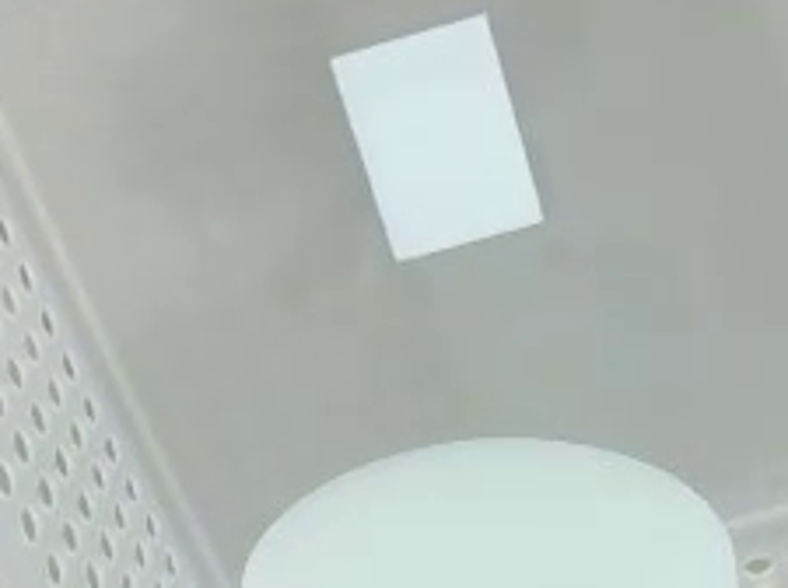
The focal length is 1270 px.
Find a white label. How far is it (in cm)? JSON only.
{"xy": [439, 138], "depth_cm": 28.0}
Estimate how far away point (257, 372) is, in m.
0.31
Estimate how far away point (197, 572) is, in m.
0.33
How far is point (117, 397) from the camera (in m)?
0.31
